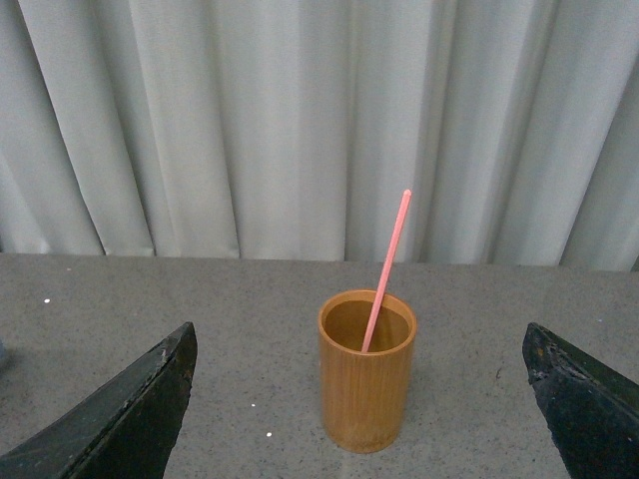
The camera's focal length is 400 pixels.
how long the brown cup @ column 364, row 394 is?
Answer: Approx. 150 millimetres.
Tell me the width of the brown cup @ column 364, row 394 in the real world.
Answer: Approx. 75 millimetres.
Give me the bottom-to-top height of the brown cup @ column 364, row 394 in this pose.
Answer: Approx. 127 millimetres.
